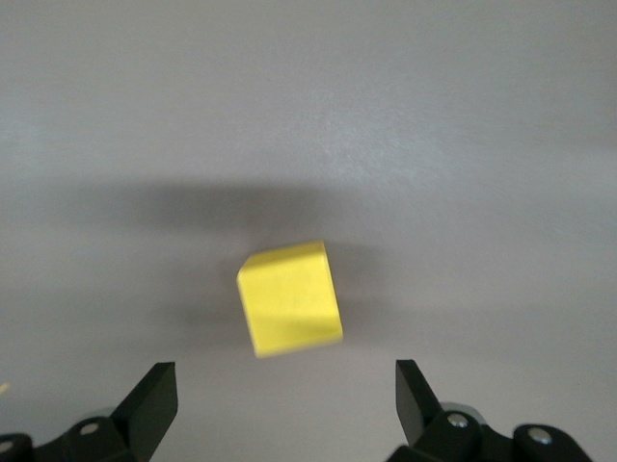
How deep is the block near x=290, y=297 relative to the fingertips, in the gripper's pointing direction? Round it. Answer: 3 centimeters.
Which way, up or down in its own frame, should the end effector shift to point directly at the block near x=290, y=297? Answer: Up.
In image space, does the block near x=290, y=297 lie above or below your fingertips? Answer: Above.
